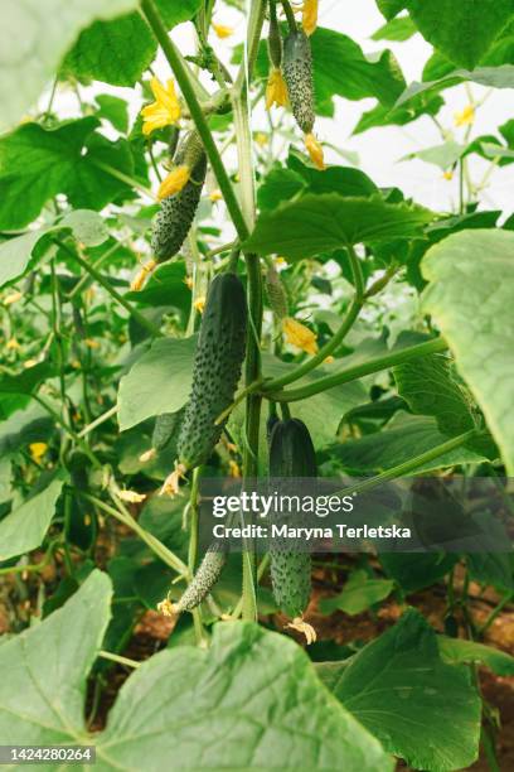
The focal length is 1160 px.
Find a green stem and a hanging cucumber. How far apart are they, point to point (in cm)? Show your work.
Green stem: at (357, 371), depth: about 68.1 cm
Hanging cucumber: at (285, 560), depth: about 72.6 cm
Gap in the image plane: about 12.5 cm
Depth gap = 72.6 - 68.1 = 4.5 cm
Distance = sqrt(gap in the image plane^2 + depth gap^2) = sqrt(12.5^2 + 4.5^2) = 13.3 cm
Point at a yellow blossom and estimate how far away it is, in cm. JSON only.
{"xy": [160, 107], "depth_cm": 73.6}
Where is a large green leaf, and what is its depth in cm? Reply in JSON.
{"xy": [333, 223], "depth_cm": 63.3}
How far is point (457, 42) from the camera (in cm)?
83.0
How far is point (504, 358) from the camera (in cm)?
53.3
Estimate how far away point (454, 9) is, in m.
0.816
